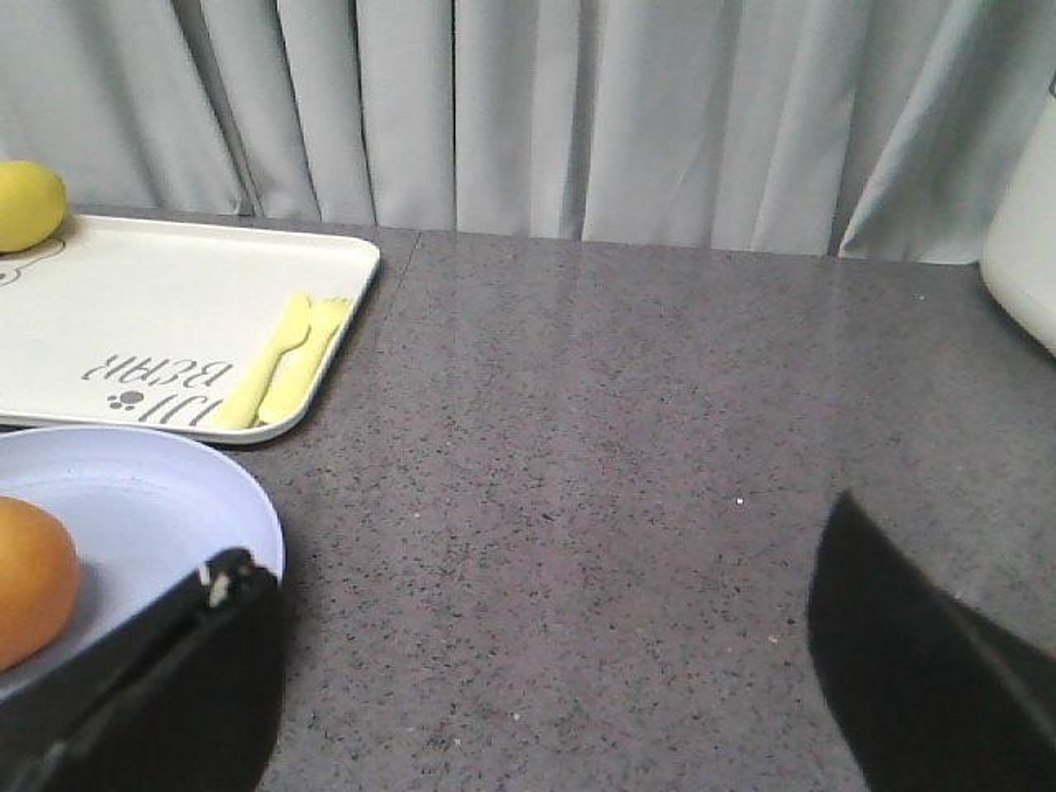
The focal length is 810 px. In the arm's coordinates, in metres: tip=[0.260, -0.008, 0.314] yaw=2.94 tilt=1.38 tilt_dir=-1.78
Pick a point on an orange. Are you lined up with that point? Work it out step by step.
Orange: at (30, 578)
Spot straight below the gripper: below the picture
Error right in the picture ≈ -0.192 m
Error up in the picture ≈ 0.145 m
Picture right, in the arm's axes = (cos(yaw), sin(yaw)) = (cos(2.94), sin(2.94)) = (-0.980, 0.200)
Picture up, in the arm's axes = (-sin(yaw), cos(yaw)) = (-0.200, -0.980)
Move = error right × picture right + error up × picture up = -0.192 × (-0.980, 0.200) + 0.145 × (-0.200, -0.980) = (0.159, -0.180) m
Target = tip + move = (0.260, -0.008) + (0.159, -0.180) = (0.419, -0.188) m
Length of the move = √(0.159² + (-0.180)²) = 0.240 m
Lined up (within 0.02 m)? 0.240 ≥ 0.02, so no
